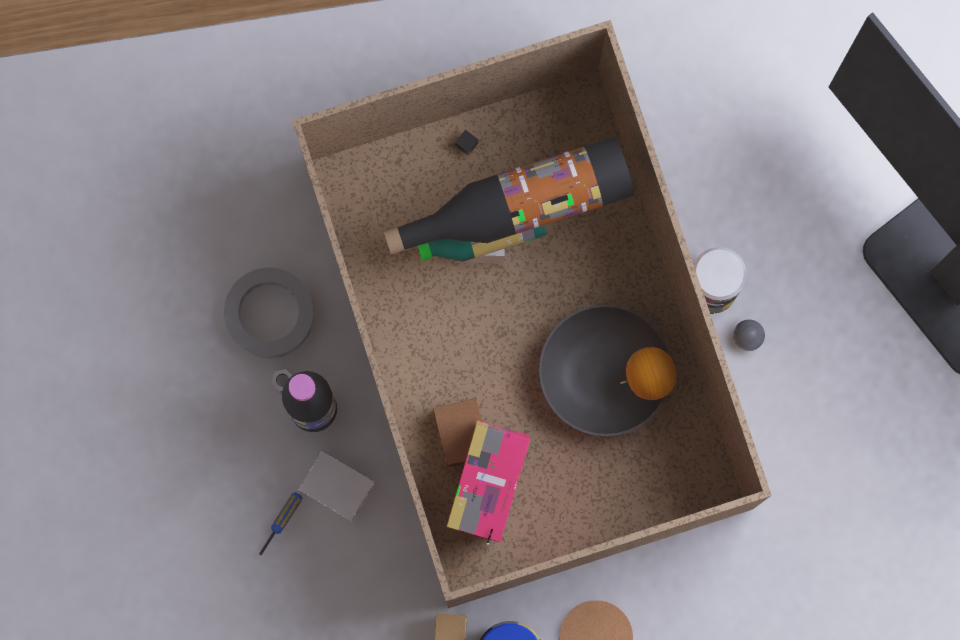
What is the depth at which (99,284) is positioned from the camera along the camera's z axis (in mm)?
3461

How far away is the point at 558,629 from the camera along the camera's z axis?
11.153ft

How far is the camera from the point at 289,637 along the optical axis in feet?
11.148

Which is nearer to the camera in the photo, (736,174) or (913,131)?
(913,131)

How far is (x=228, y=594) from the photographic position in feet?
11.172

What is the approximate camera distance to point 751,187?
347.9 centimetres

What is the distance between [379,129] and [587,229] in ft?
0.959

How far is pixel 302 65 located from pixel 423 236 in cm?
34.4

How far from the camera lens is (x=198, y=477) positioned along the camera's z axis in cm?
342.6

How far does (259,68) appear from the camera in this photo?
3501mm

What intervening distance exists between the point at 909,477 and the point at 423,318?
2.100ft

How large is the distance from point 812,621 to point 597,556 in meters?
0.299

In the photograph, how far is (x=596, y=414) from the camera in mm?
3426

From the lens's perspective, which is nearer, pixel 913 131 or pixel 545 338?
pixel 913 131

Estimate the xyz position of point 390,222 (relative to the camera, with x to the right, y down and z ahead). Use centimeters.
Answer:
(-11.3, -12.3, 346.9)

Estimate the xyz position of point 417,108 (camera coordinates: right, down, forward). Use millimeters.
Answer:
(-77, -261, 3382)

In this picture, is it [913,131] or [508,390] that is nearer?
[913,131]
